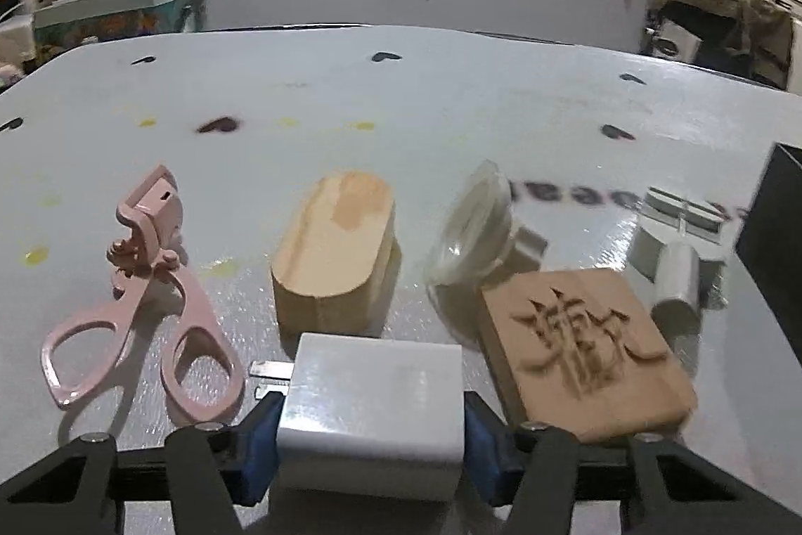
When painting this scene from back to front, would the oval wooden block seen at [336, 254] be painted before the white plug charger?
Yes.

Which way would a fan aimed from the oval wooden block seen at [336, 254] at the pink eyelash curler push the air, left or right as seen by the camera?
Left.

Suppose two grippers wait at opposite side edges of the image. Which one, right or left, has the shorter reach to the white plastic clip?
Right.

Nudging the white plastic clip so it sits nearer the image's vertical centre line means moving it which way, right or left?
Left.

Which half of the frame is the worse place to drop a tool that must not touch the carved wooden stamp, left or right?
Right.

After rotating the image a quarter turn to the left, would the pink eyelash curler sit below or above the white plug charger?
Below.

